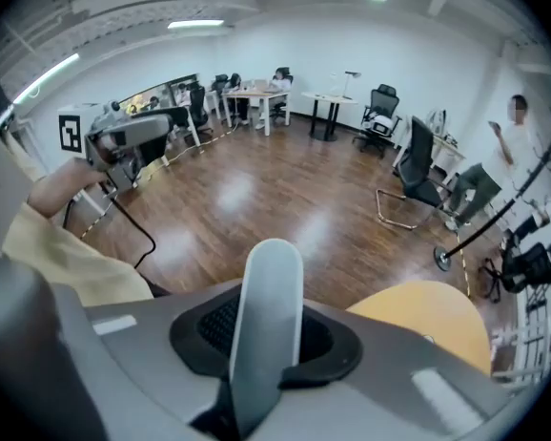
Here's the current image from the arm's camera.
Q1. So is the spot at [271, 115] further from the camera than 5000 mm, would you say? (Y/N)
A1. N

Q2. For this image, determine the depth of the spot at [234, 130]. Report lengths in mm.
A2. 2625

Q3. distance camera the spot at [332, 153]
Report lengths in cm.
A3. 201.1

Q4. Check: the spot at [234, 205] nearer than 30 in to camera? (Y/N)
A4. N

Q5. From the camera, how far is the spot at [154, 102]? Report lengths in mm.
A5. 1616

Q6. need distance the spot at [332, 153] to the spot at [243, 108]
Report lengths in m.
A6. 2.215

